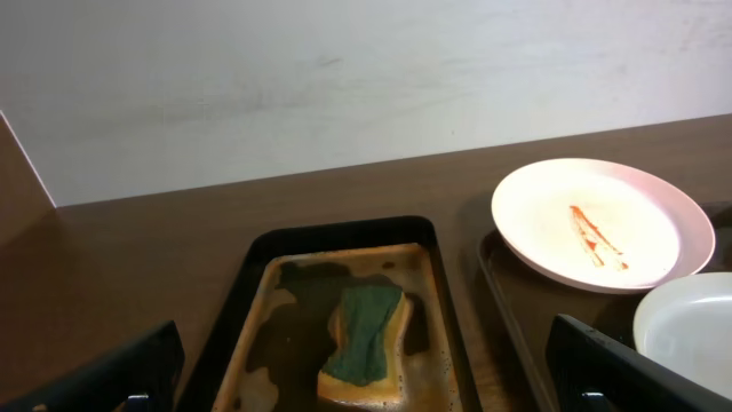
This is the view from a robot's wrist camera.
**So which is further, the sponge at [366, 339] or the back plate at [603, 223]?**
The back plate.

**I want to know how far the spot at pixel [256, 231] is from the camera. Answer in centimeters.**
48.1 cm.

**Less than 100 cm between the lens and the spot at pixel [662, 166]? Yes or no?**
Yes.

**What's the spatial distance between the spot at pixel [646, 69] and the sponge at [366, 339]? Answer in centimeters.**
Roughly 61.3 cm.

